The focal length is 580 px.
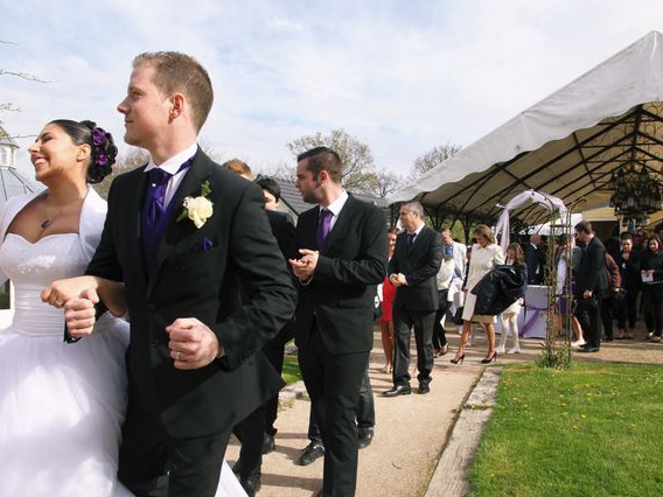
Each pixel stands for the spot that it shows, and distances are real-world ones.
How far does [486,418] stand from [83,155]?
4.24m

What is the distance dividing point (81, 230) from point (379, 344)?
864 cm

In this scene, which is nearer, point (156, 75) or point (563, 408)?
point (156, 75)

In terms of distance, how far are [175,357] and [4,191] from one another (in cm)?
2937

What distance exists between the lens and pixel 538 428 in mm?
4966

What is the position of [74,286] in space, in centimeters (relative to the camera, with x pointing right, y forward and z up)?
(-92, 209, -14)

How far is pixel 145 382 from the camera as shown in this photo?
2080mm

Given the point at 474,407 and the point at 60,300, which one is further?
the point at 474,407

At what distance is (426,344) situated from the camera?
22.1ft

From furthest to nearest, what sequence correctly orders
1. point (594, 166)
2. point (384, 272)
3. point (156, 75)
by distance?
point (594, 166)
point (384, 272)
point (156, 75)

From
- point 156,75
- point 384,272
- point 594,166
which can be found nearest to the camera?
point 156,75

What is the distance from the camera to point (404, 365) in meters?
6.61

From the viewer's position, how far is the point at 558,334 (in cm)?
882

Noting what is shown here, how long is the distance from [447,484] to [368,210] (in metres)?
1.92

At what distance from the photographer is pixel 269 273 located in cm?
203

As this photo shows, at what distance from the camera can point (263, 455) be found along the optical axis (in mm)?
4687

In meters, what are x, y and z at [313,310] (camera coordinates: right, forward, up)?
(-0.11, 3.59, -0.39)

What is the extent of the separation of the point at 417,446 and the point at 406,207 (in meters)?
2.75

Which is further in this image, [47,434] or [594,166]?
[594,166]

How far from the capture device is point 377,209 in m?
3.80

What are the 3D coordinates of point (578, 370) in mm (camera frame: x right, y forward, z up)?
(3395, 7937, -1678)

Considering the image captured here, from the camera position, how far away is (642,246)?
12060 millimetres

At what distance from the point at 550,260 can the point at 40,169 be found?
7148 mm
